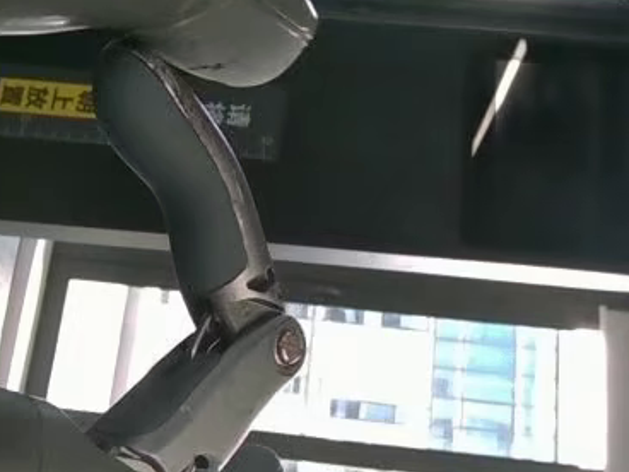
Prompt: Which is farther away in this picture, pixel (414, 117) or pixel (117, 375)?
Response: It would be pixel (117, 375).

Prompt: Which is farther away in this picture, pixel (503, 141) or pixel (416, 433)?
Response: It would be pixel (416, 433).

Prompt: Which is farther away in this picture, pixel (558, 187) or pixel (91, 305)?
Response: It would be pixel (91, 305).

Prompt: Camera distance of pixel (26, 137) in metres? A rough figure will do.
Response: Estimated at 0.42 meters.

Prompt: If I drew a straight line from pixel (117, 375) to pixel (503, 141), how long would it be in metres? A rough figure will do.
Response: My estimate is 2.29 meters.

Prompt: how far apart pixel (414, 117) and pixel (91, 305)
I need it in metres. A rough figure will do.
Response: Best guess: 2.28 meters.

Prompt: I'd like to know the distance between pixel (558, 187) and pixel (26, 137). I need it in metres. A rough figure will do.
Response: I get 0.29 meters.

